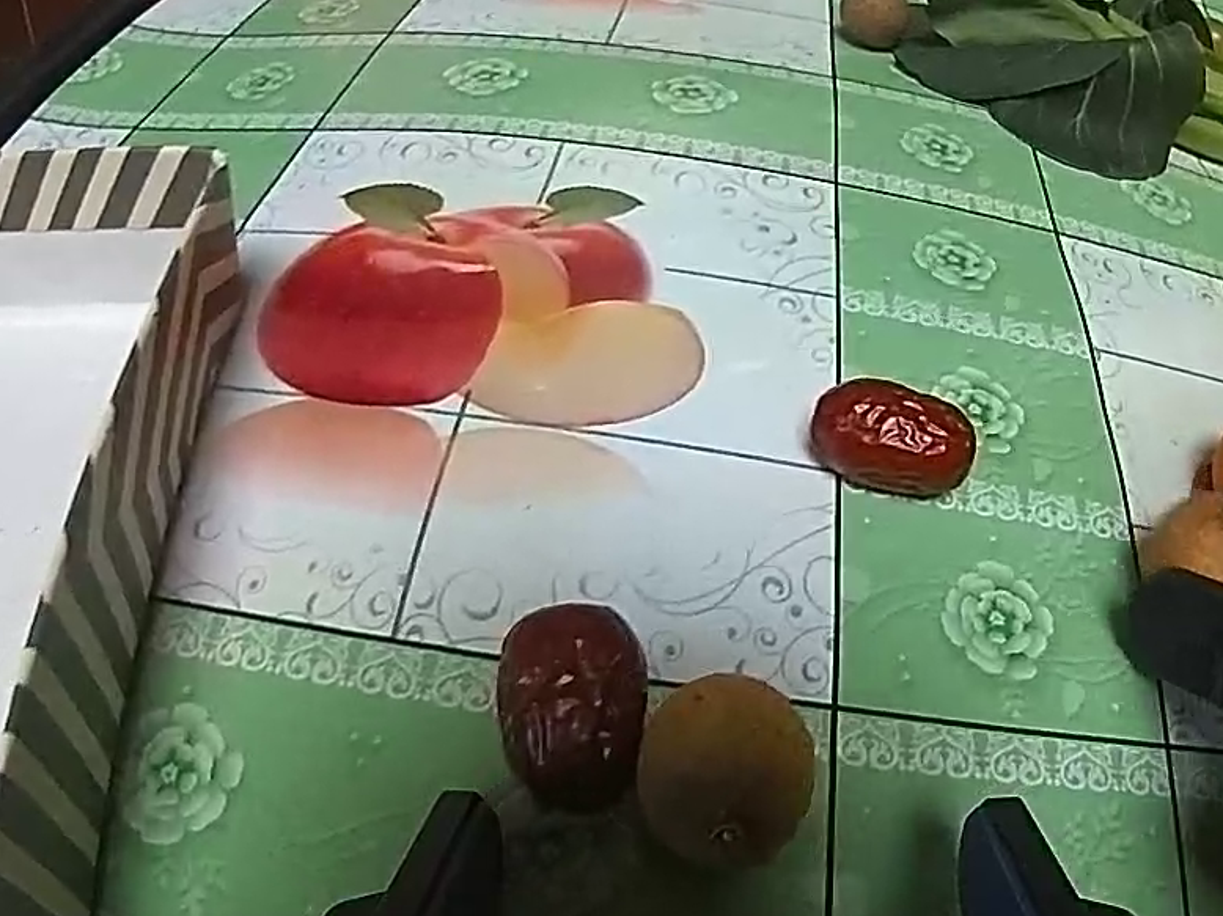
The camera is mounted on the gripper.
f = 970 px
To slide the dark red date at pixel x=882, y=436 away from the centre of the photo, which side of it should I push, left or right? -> Left.
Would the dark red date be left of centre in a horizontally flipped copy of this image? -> Yes.
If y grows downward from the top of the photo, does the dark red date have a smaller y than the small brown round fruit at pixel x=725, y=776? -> Yes.
